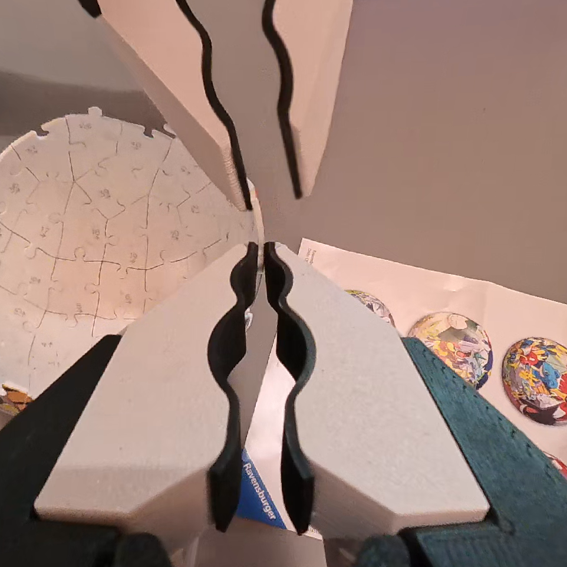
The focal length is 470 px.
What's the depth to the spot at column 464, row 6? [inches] Its depth is about 13.9 inches.
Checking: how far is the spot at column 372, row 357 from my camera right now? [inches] About 3.6 inches from the camera.
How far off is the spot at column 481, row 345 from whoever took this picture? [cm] It's 25.5 centimeters away.
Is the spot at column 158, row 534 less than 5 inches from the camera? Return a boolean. true
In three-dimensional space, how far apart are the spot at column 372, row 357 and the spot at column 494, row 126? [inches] They're about 10.9 inches apart.
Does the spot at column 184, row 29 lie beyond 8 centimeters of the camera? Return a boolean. true
